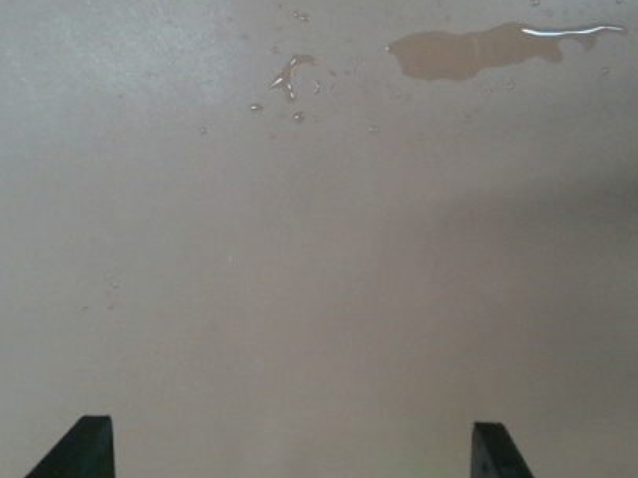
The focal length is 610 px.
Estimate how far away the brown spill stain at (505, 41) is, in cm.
56.5
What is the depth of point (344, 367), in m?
0.666
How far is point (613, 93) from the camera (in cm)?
59.2
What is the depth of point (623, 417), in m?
0.680
